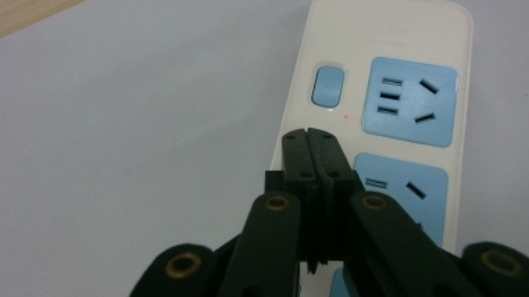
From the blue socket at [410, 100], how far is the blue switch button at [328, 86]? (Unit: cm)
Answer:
3.3 centimeters
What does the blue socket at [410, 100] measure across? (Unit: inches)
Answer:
1.3 inches
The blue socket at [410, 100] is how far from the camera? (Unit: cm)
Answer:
11.9 centimeters
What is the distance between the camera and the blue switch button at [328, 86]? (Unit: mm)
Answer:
125 millimeters
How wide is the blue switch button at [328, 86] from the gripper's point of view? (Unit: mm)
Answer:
11 millimeters
